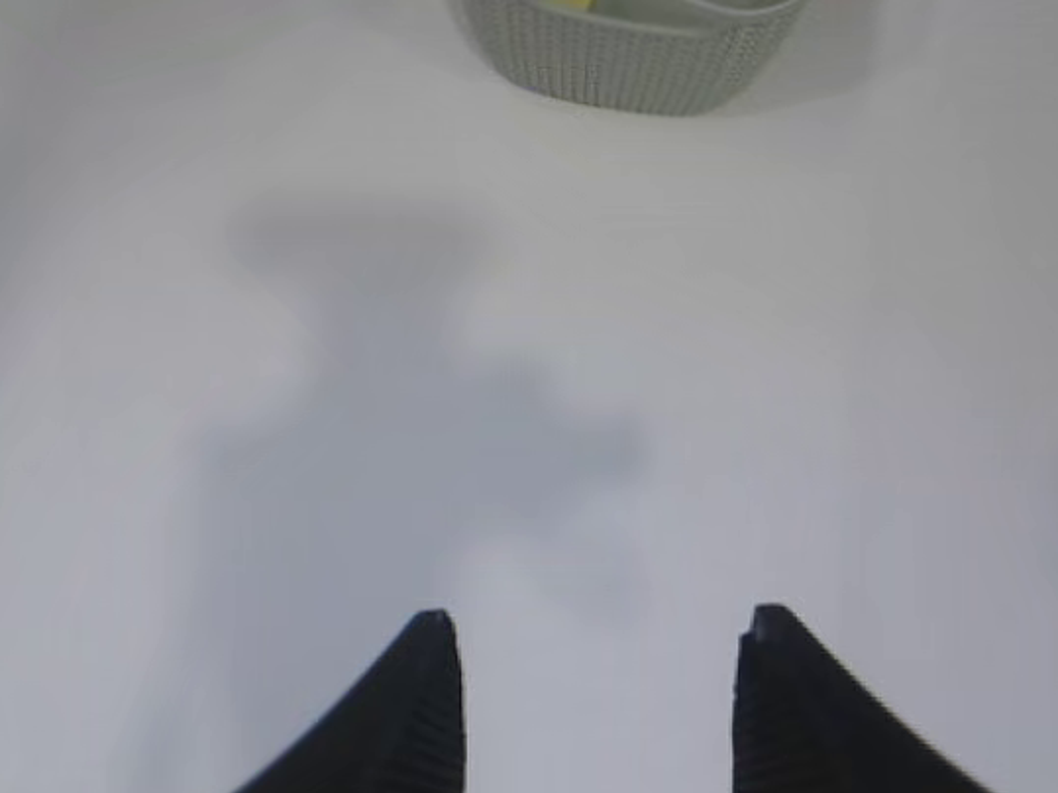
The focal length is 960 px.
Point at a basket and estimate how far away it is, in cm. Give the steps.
Position in the image: (650, 57)
Opposite edges: (489, 57), (768, 57)
Apparent size = 768 - 489 = 279 px
True size ≈ 12.2 cm
Depth = focal length × true size / apparent size = 960 × 12.2 / 279 = 42.0 cm
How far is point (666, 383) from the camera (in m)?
0.41
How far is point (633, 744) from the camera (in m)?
0.38
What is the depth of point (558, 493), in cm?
39.7
